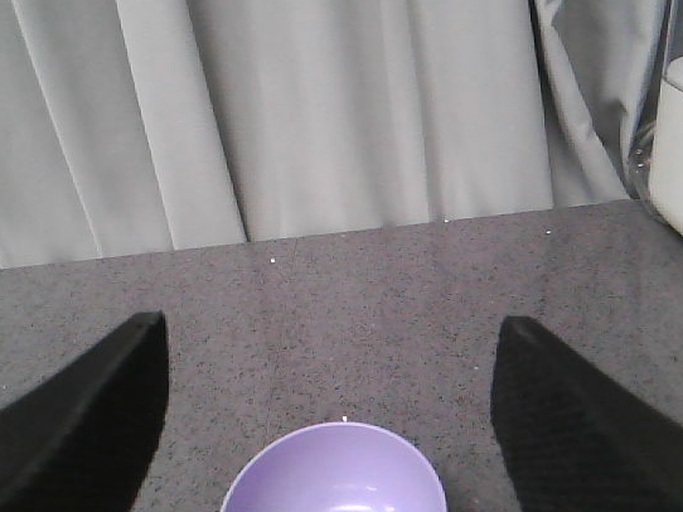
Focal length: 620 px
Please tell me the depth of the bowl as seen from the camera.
Looks like 41.8 centimetres.
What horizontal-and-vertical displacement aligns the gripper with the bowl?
The move is 0.1 centimetres to the left and 25.0 centimetres down.
